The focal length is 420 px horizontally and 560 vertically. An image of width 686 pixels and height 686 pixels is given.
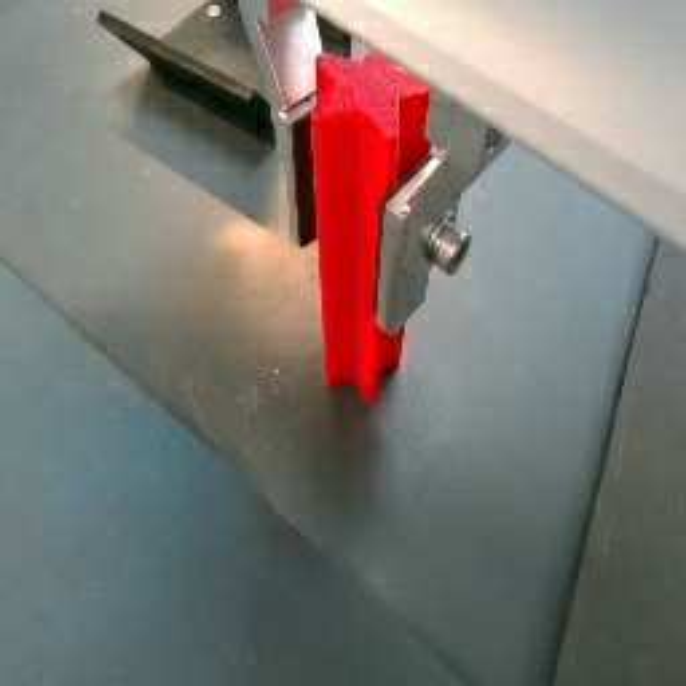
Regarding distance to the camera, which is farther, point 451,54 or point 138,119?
point 138,119

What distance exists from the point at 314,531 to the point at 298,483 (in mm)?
16

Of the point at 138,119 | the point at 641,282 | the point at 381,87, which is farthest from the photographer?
the point at 138,119

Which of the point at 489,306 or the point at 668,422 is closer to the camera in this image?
the point at 668,422

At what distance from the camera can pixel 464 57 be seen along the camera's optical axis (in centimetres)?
6.8

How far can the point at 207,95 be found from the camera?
27.7 cm

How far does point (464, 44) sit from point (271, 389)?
13.9cm

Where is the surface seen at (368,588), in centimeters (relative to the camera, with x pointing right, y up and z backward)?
(1.2, -6.8, -15.3)

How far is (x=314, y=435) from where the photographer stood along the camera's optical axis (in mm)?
178

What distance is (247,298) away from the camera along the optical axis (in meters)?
0.21

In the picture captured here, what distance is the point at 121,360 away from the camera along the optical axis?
19.4 cm

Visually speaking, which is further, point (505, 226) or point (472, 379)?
point (505, 226)

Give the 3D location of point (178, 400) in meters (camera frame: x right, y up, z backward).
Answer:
(-0.070, -0.019, -0.185)

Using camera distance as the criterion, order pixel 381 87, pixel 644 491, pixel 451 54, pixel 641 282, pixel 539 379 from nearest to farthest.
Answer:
pixel 451 54, pixel 381 87, pixel 644 491, pixel 539 379, pixel 641 282

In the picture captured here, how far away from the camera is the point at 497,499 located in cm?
16.5

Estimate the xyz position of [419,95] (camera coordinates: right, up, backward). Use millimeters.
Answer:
(24, 52, -117)

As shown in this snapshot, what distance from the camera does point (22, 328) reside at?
0.580 feet

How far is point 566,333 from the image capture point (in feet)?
0.65

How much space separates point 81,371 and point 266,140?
14.8 cm

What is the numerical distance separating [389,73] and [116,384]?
134mm

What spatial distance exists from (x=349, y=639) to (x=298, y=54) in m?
0.14

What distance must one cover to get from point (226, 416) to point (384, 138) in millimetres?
112

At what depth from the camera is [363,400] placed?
0.18m
